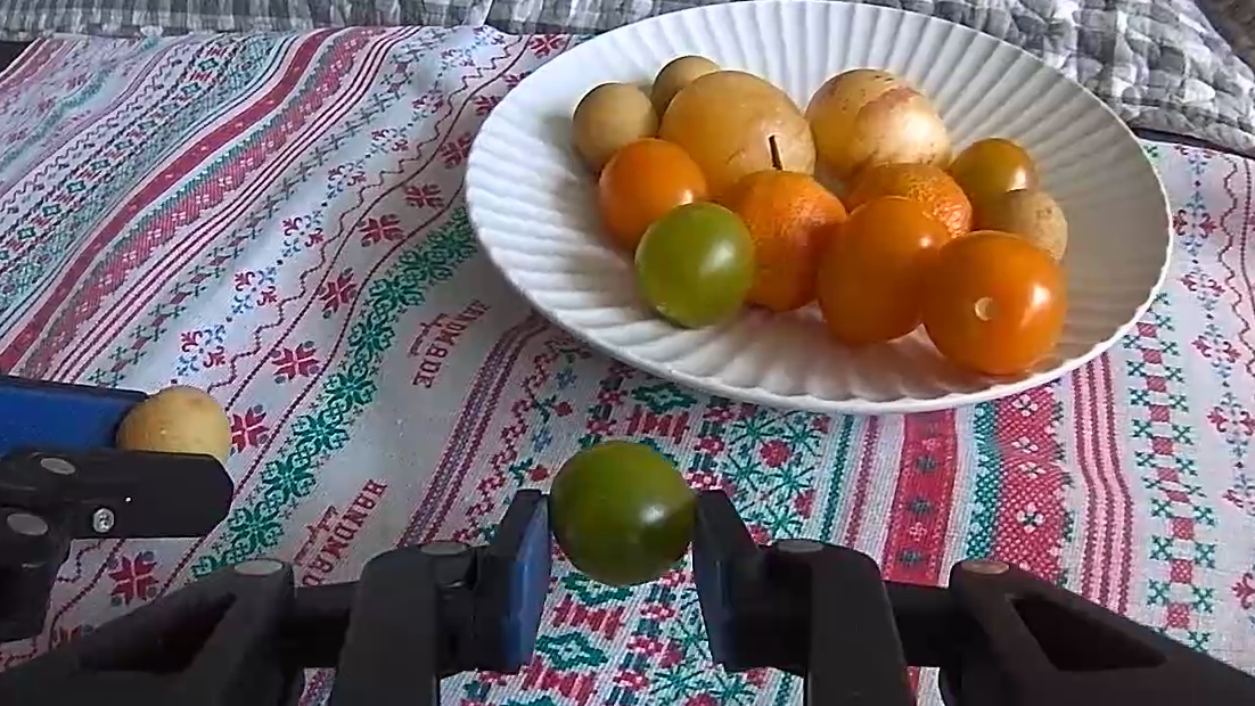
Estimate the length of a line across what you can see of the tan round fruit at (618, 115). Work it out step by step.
True size ~ 2.7 cm
Opposite edges: (574, 144), (647, 97)
Size in pixels = sqrt((647 - 574)**2 + (144 - 97)**2) = 87 px
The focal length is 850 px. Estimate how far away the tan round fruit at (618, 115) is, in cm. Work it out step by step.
Depth = focal length * true size / size in pixels = 850 * 2.7 / 87 = 26.4 cm
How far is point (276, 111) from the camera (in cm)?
36.7
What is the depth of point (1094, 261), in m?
0.207
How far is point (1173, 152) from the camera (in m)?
0.249
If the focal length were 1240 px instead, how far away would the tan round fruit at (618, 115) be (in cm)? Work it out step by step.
Depth = focal length * true size / size in pixels = 1240 * 2.7 / 87 = 38.5 cm
